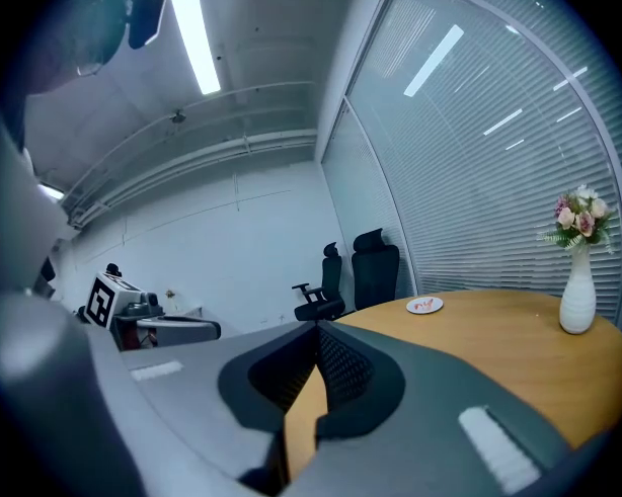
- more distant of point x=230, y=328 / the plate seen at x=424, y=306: point x=230, y=328
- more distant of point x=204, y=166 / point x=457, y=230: point x=204, y=166
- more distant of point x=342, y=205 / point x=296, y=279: point x=296, y=279
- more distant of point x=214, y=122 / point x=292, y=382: point x=214, y=122
